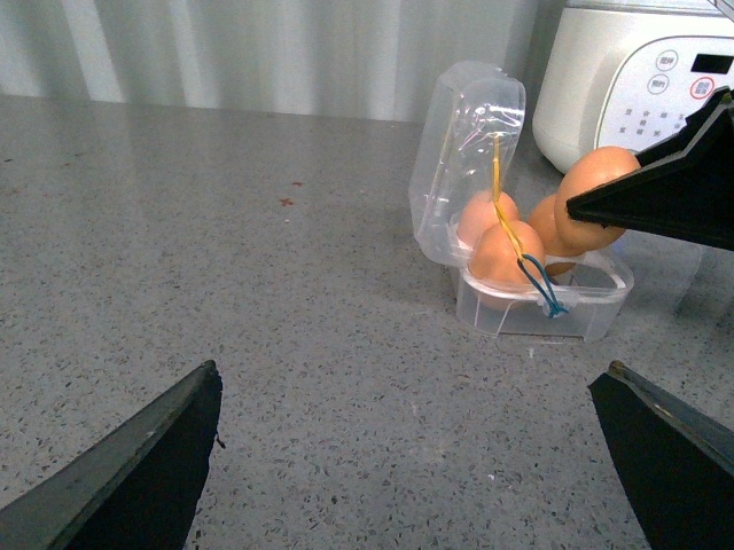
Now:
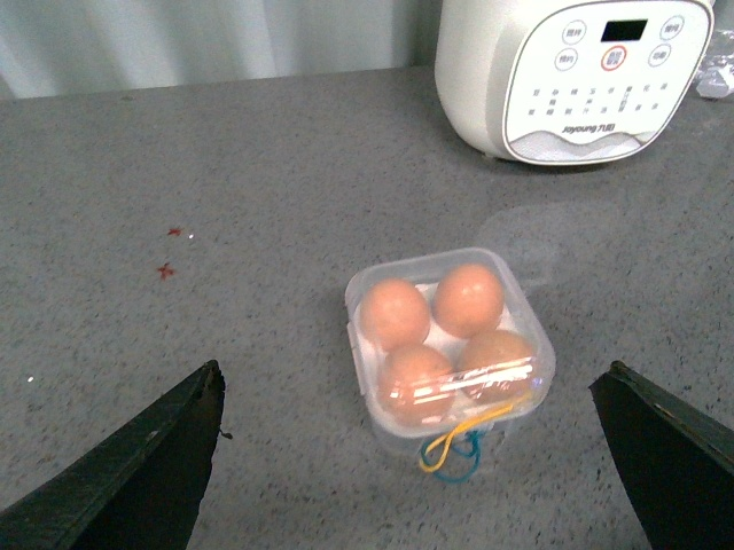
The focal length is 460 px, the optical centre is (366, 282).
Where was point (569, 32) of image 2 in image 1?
[662, 60]
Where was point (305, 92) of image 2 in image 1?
[414, 130]
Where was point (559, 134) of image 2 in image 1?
hidden
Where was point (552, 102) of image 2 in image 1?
[642, 122]
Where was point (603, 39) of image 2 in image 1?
[693, 69]
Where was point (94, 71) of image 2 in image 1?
[248, 93]
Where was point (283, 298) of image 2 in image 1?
[384, 231]
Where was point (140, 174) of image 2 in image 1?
[273, 152]
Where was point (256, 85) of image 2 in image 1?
[373, 121]
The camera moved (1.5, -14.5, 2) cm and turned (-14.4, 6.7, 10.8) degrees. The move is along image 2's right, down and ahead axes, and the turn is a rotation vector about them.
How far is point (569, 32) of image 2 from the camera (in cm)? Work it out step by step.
In image 1: (662, 60)
Lens distortion: small
With the camera's turn undone = (662, 60) rotated by (14.4, -6.7, -10.8) degrees = (575, -140)
Disparity in y = -140 - 32 = -172 px
Pixels from centre = -140 - 282 = -422 px
Depth = (focal length * move down - pixels from centre * move ahead) / disparity = (460 * (-14.5) - (-422) * 2) / (-172) = (-6670 - (-844)) / (-172) = -5826 / (-172) = 33.9 cm
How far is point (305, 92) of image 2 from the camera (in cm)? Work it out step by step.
In image 1: (414, 130)
Lens distortion: small
With the camera's turn undone = (414, 130) rotated by (14.4, -6.7, -10.8) degrees = (318, -14)
Disparity in y = -14 - 92 = -106 px
Pixels from centre = -14 - 282 = -296 px
Depth = (focal length * move down - pixels from centre * move ahead) / disparity = (460 * (-14.5) - (-296) * 2) / (-106) = (-6670 - (-592)) / (-106) = -6078 / (-106) = 57.3 cm
